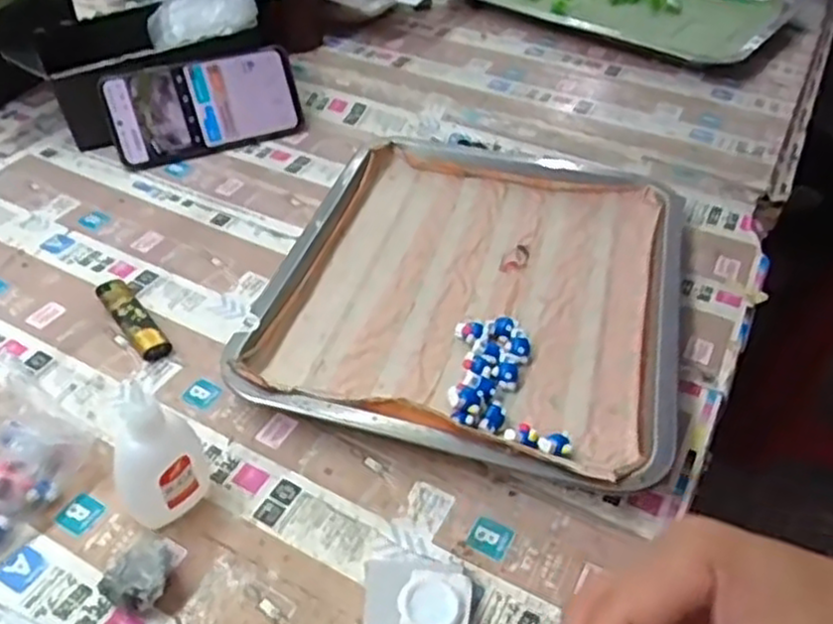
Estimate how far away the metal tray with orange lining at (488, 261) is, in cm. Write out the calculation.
Edges: (226, 345), (677, 444)
Actual size across the line of sight ≈ 32.1 cm
Size in the image = √((677 - 226)² + (444 - 345)²) = 462 px
Focal length ≈ 740 px
Distance = focal length · actual size / size in the image = 740 · 32.1 / 462 = 51.4 cm
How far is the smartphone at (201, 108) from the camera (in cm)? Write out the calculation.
Edges: (109, 126), (295, 86)
Actual size across the line of sight ≈ 16.6 cm
Size in the image = √((295 - 109)² + (126 - 86)²) = 190 px
Distance = focal length · actual size / size in the image = 740 · 16.6 / 190 = 64.7 cm
